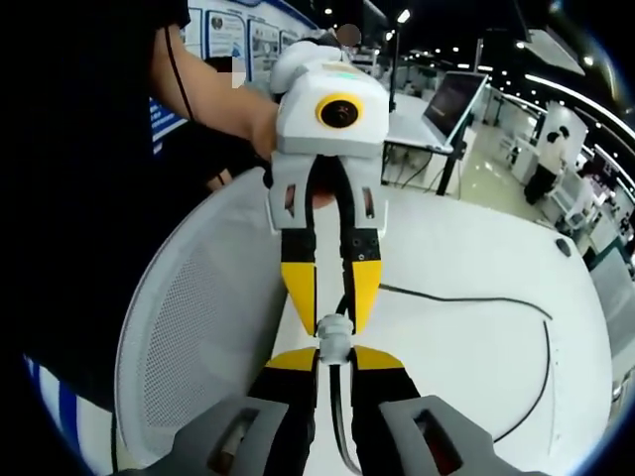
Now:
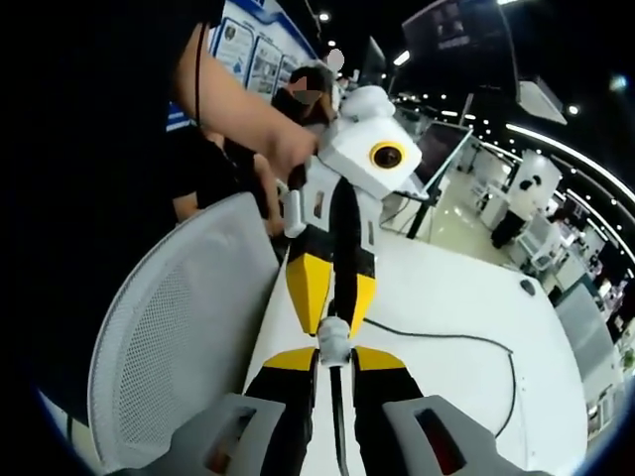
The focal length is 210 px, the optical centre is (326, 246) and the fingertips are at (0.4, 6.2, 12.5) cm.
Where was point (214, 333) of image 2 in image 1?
[242, 310]
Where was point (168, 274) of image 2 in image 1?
[185, 260]
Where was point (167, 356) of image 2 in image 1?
[192, 339]
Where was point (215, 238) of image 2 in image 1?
[230, 217]
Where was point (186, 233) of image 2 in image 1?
[197, 219]
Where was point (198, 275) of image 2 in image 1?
[218, 255]
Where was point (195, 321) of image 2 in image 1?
[219, 302]
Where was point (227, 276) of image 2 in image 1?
[248, 253]
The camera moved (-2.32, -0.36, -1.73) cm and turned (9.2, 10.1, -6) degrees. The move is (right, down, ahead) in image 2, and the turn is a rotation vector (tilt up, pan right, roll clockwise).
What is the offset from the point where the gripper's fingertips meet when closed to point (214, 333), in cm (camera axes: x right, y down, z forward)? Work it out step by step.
In image 1: (242, 310)
Lens distortion: too large to triangulate
Depth by eye ≈ 25.0 cm
Right of the camera ≈ -16.0 cm
Down from the camera ≈ 12.4 cm
From the fingertips = (right, down, depth) - fingertips = (-16.0, 12.4, 25.0) - (0.4, 6.2, 12.5) = (-16.4, 6.2, 12.5) cm
Is that point where the fingertips would close? no
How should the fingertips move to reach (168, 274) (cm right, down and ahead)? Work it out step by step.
In image 1: (185, 260)
Lens distortion: too large to triangulate
Depth by eye ≈ 19.6 cm
Right of the camera ≈ -18.9 cm
Down from the camera ≈ 3.3 cm
From the fingertips = (right, down, depth) - fingertips = (-18.9, 3.3, 19.6) - (0.4, 6.2, 12.5) = (-19.3, -2.9, 7.1) cm
Is that point where the fingertips would close? no
